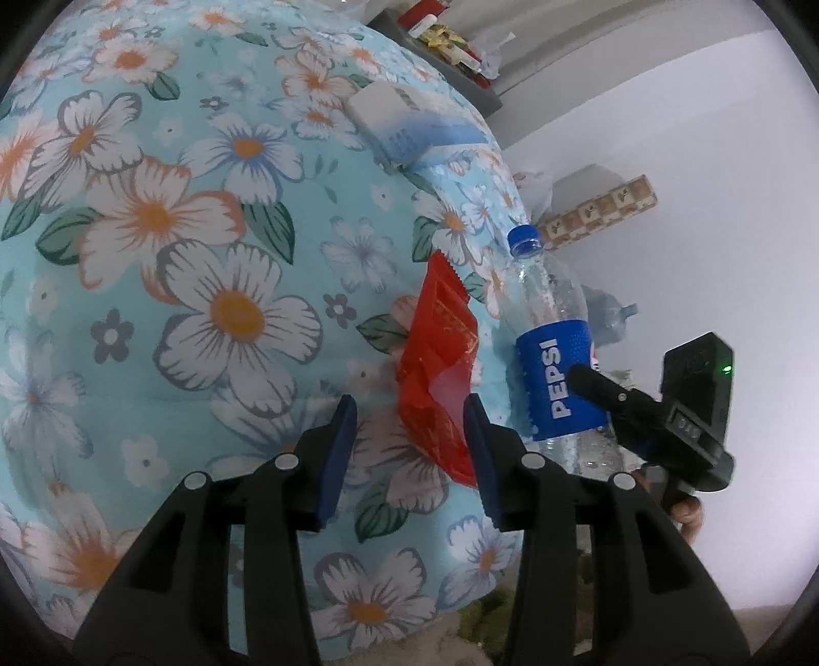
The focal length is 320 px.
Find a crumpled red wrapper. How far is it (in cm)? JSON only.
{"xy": [441, 369], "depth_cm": 14.0}
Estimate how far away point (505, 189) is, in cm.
37.0
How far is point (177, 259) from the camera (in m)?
0.094
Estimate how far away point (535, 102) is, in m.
1.031
